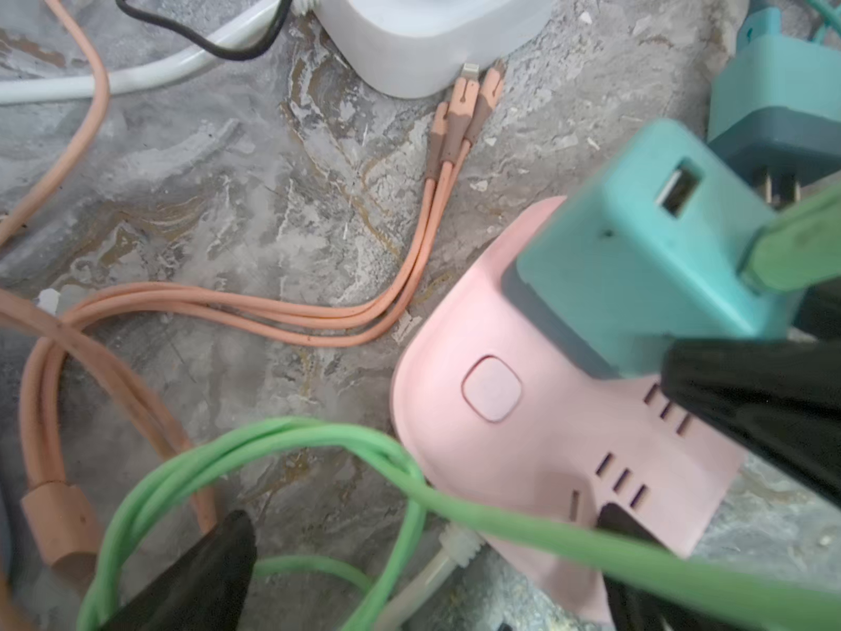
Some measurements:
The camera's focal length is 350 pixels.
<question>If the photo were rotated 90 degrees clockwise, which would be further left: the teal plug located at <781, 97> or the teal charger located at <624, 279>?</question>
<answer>the teal charger</answer>
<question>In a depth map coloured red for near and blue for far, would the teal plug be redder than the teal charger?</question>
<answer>no</answer>
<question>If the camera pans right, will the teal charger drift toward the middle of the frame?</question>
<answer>yes</answer>
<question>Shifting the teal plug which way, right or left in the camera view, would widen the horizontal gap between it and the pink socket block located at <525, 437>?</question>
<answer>right</answer>
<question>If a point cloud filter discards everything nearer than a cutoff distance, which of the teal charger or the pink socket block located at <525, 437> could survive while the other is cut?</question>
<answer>the pink socket block</answer>
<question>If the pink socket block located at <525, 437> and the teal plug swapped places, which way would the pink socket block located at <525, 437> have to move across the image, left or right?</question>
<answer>right</answer>
